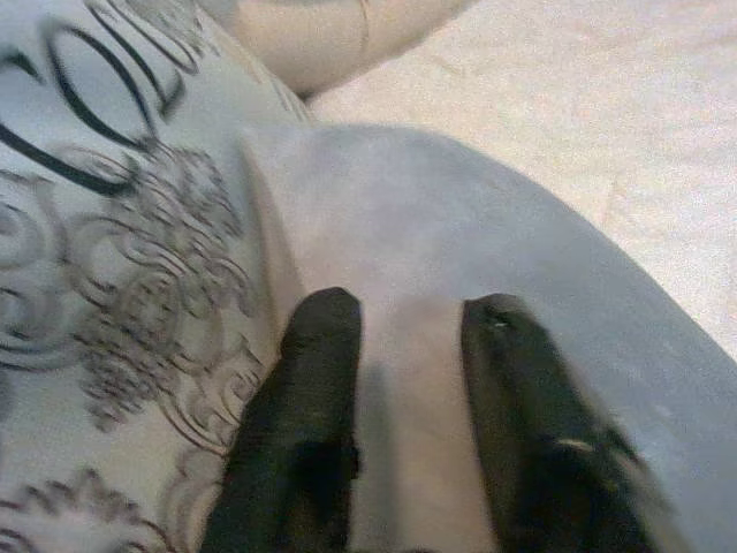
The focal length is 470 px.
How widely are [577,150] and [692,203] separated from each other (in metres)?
0.137

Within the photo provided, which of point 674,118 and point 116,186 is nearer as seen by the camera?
point 116,186

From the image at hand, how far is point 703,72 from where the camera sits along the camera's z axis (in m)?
0.499

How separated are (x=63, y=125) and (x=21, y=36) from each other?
3.2 cm

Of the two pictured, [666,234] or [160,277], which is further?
[666,234]

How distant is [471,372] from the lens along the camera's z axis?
8.7 cm

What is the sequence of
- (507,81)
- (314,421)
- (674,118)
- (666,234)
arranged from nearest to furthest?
(314,421) → (666,234) → (674,118) → (507,81)

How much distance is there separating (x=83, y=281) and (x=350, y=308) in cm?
8.1

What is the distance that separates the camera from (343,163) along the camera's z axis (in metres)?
0.217

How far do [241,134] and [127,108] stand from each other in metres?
0.067

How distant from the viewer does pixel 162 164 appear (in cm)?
16.2

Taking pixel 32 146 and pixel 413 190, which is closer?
pixel 32 146

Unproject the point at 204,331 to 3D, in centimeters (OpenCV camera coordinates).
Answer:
(-5.6, 1.9, 15.8)

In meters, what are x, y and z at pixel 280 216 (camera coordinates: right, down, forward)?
(-0.040, -0.026, 0.206)

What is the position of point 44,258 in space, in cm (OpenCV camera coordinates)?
(-8.2, -0.4, 11.7)

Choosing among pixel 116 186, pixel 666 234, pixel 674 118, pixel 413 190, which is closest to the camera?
pixel 116 186

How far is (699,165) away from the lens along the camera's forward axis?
418 millimetres

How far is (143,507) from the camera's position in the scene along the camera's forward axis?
115mm

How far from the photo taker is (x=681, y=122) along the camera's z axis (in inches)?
18.22

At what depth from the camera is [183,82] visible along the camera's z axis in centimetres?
21.7

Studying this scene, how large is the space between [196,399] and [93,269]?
0.156 feet

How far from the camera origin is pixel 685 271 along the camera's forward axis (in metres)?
0.358

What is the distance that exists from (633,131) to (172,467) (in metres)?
0.520
